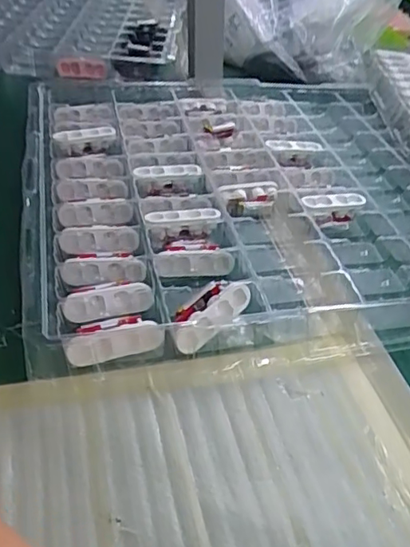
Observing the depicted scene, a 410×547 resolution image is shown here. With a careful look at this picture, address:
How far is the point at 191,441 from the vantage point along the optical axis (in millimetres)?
323

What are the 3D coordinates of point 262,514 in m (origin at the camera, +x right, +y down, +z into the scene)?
(0.030, 0.130, 0.278)

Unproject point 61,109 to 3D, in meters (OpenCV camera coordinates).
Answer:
(-0.155, -0.171, 0.672)

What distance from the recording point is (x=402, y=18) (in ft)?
3.359

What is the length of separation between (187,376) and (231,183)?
0.246 meters

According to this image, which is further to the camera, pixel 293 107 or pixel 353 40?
pixel 353 40

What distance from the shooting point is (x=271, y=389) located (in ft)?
1.169

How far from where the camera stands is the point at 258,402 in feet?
1.148

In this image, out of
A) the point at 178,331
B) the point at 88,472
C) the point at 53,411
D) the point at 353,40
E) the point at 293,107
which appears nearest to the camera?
the point at 88,472

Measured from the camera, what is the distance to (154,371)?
37.2cm

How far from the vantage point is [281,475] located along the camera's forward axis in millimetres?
302

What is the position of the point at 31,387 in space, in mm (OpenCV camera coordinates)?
(-111, 75, 357)

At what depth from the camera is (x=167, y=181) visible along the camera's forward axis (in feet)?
1.823

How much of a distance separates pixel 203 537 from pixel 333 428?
0.110 m

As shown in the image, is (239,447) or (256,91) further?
(256,91)

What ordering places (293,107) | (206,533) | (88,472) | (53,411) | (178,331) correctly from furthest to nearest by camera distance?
(293,107) → (178,331) → (53,411) → (88,472) → (206,533)

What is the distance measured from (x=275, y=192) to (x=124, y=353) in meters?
0.241

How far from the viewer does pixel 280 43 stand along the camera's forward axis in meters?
0.889

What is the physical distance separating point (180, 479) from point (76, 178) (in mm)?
347

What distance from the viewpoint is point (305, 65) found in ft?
2.848

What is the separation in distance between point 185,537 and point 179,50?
0.754 metres

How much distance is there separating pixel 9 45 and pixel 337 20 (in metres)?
0.455

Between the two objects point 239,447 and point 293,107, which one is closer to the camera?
point 239,447
